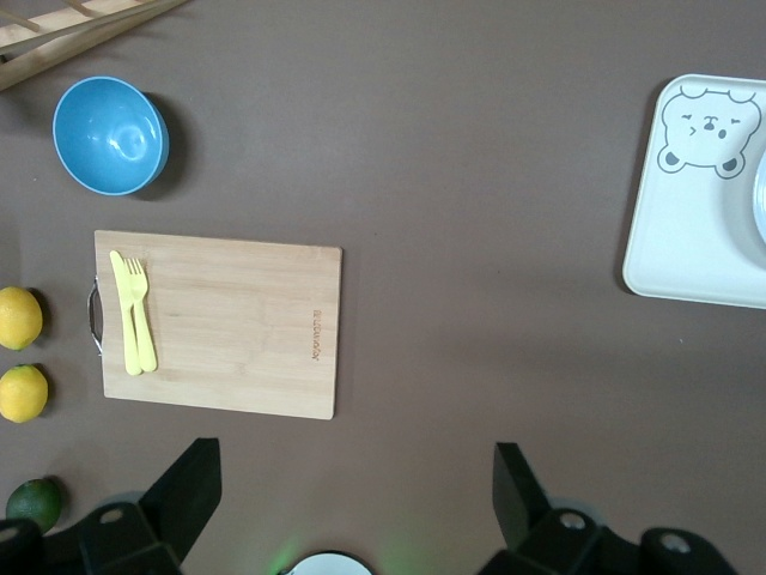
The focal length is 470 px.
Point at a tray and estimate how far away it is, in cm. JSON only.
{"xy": [700, 229], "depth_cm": 57.4}
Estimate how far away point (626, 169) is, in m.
0.568
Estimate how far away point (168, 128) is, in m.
0.587
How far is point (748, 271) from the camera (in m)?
0.581
